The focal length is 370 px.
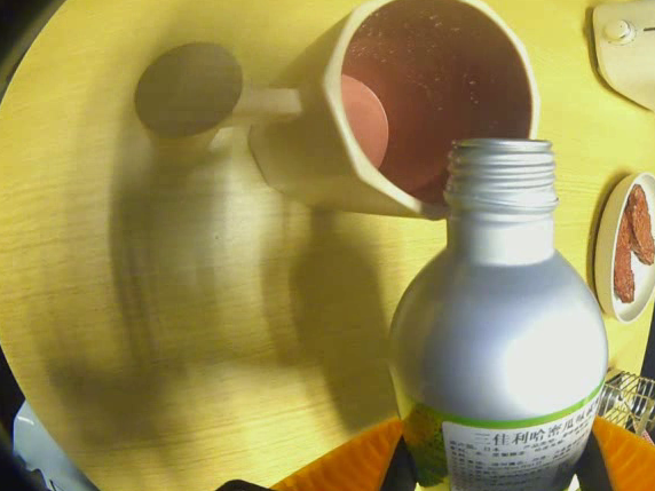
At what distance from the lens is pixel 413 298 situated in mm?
92

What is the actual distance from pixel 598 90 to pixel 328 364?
409 millimetres

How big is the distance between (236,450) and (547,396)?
0.198 meters

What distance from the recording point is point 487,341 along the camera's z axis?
7.3 cm

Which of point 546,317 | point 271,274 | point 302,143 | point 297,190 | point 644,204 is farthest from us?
point 644,204

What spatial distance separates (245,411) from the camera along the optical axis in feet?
0.647

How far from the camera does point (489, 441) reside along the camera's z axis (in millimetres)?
75

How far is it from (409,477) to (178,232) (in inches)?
6.33

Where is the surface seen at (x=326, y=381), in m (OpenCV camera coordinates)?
(-0.006, 0.090, 0.212)

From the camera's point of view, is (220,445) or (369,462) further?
(220,445)

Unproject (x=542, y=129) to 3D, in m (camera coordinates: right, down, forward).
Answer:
(0.175, -0.122, 0.273)

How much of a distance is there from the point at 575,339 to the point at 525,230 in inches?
1.28

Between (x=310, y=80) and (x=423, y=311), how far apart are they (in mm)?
81

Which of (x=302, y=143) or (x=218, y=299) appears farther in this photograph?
(x=218, y=299)

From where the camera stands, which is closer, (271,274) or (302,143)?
(302,143)

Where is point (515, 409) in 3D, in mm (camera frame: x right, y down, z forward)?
(40, 44, 70)

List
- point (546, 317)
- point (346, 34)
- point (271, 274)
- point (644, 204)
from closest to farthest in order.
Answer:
point (546, 317) → point (346, 34) → point (271, 274) → point (644, 204)

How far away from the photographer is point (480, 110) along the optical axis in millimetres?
138

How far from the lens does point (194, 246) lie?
0.186 m

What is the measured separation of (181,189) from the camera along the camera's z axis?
182 mm

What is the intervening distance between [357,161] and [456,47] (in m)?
0.082

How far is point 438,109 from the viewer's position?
161 millimetres

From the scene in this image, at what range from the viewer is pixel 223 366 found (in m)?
0.194
